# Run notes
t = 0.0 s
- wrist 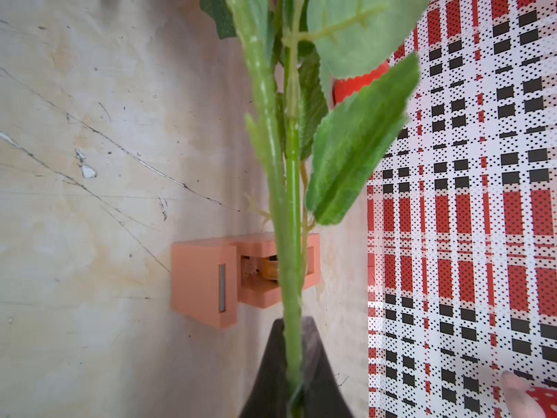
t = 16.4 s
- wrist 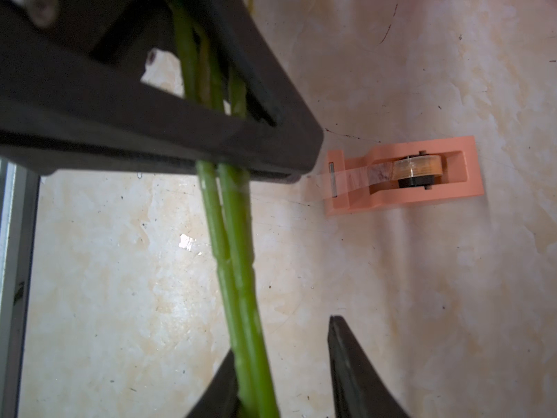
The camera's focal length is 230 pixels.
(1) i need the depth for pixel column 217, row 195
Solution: Its depth is about 6.4 centimeters.
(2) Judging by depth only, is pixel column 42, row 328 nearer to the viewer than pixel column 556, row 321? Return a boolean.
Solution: False
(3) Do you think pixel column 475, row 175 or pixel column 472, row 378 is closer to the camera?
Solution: Should be pixel column 475, row 175.
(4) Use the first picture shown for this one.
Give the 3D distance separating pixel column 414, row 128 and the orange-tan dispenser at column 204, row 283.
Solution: Roughly 51.7 centimeters.
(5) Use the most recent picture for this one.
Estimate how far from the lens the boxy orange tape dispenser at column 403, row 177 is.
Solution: Looks like 17.8 centimeters.
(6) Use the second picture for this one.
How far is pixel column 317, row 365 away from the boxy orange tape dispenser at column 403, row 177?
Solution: About 17.8 centimeters apart.
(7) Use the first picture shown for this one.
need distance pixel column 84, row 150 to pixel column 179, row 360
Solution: Straight line: 14.5 centimeters.
